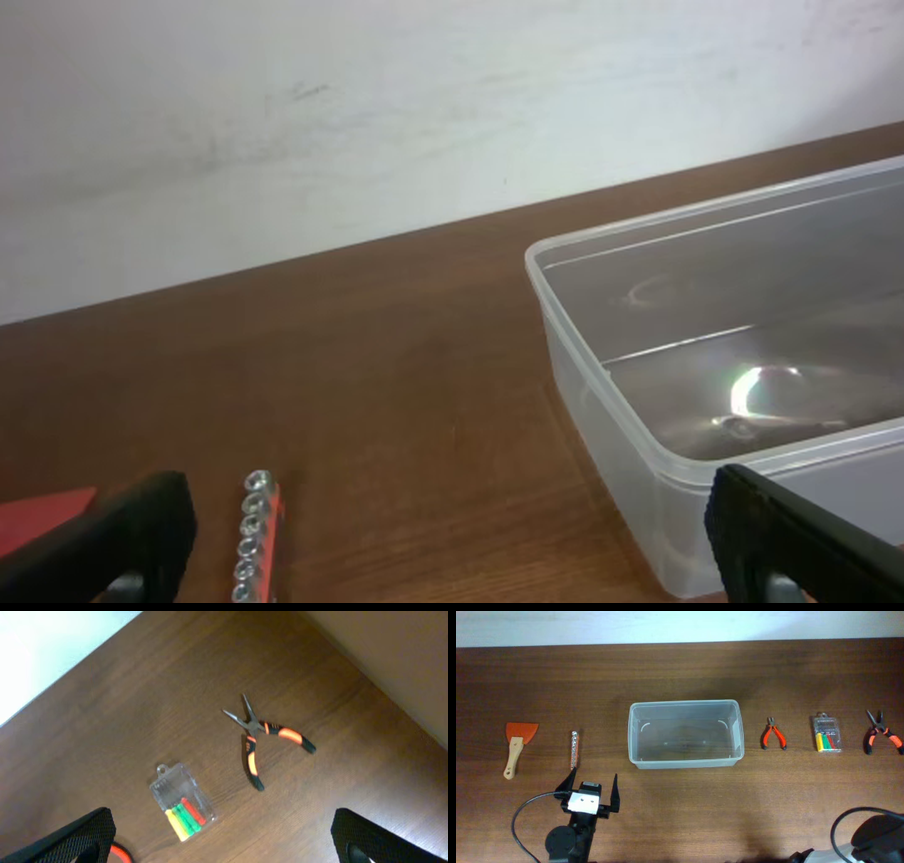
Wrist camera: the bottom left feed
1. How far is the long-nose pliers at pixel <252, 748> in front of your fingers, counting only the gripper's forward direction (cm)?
25.9 cm
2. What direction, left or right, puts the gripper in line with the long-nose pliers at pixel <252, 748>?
Right
